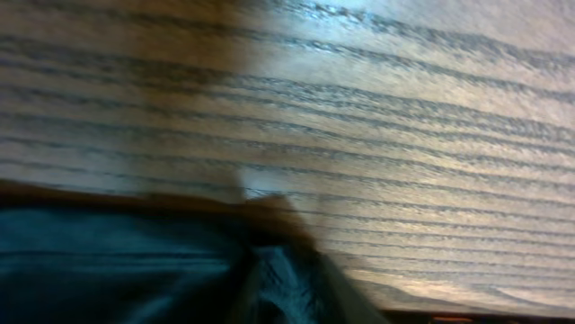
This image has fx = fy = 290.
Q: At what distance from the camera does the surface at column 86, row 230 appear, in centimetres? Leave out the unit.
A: 7.7
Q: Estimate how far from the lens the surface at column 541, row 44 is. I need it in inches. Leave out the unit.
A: 3.0
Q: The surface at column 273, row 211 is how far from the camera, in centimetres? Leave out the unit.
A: 8.9
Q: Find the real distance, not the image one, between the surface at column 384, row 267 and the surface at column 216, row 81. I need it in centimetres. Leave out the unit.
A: 9.4
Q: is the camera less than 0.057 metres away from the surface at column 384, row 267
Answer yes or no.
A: No
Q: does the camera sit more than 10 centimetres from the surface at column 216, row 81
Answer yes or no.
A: No
